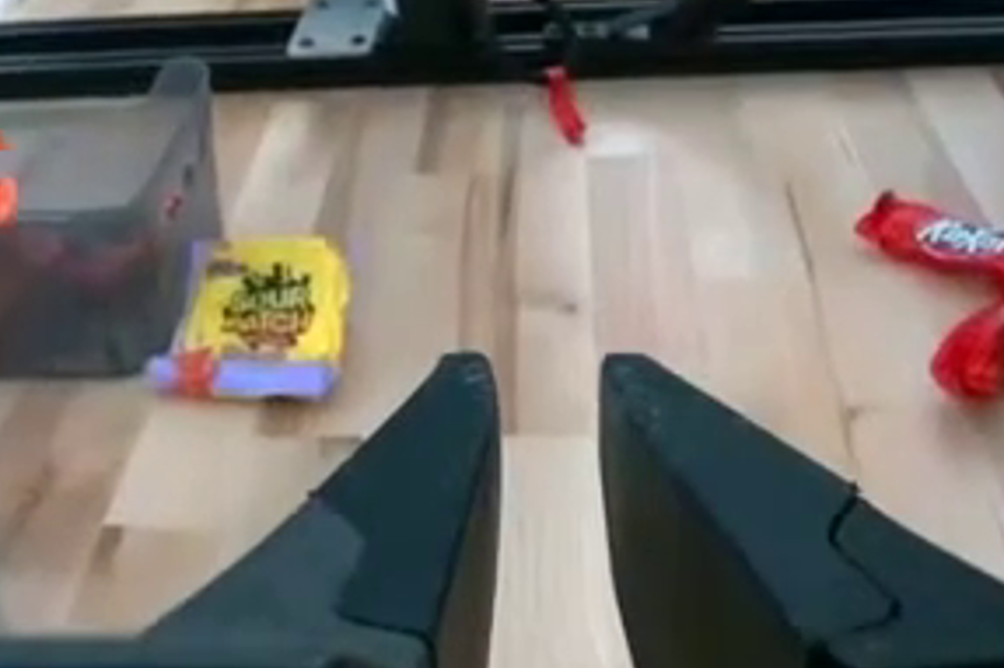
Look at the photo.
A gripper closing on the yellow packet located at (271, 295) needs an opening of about 2.7in.
